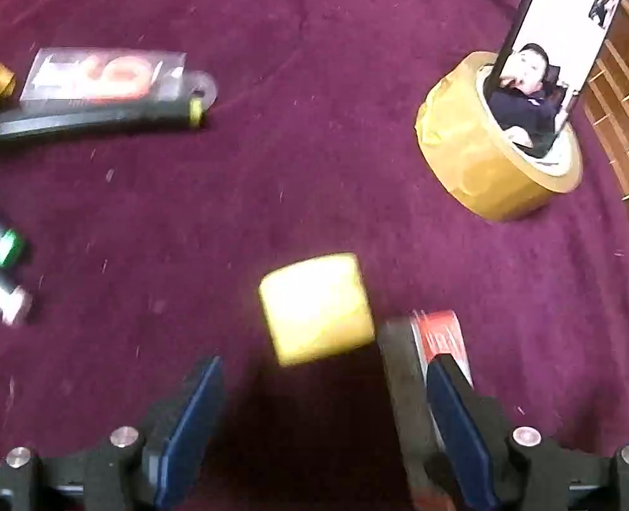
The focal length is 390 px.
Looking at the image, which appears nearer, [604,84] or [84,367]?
[84,367]

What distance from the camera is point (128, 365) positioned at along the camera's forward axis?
0.464 ft

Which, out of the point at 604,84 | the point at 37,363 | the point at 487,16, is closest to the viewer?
the point at 37,363

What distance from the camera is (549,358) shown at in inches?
8.48

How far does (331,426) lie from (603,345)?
9.16 inches

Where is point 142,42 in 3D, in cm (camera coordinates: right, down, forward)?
(-10.1, -12.4, 18.8)

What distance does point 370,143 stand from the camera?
8.52 inches

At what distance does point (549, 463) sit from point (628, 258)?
0.343m

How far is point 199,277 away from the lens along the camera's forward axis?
16.3 cm

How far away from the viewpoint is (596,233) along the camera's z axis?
27.7 cm

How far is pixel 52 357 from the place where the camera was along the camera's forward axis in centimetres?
13.1

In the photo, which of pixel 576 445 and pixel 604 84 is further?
pixel 604 84

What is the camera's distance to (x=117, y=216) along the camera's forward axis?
158mm

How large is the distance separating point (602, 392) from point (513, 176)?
0.189m

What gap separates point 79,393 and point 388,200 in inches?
6.97

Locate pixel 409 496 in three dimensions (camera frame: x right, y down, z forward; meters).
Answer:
(0.045, 0.117, 0.161)

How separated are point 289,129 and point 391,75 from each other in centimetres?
9.4

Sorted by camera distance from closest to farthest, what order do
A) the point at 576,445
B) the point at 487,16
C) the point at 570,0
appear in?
the point at 570,0 → the point at 576,445 → the point at 487,16

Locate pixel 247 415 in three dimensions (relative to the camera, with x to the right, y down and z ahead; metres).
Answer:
(-0.028, 0.066, 0.152)

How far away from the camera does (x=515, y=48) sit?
175 millimetres

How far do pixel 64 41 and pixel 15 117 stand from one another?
0.223 ft

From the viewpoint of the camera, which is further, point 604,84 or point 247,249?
point 604,84

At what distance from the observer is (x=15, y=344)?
126 millimetres
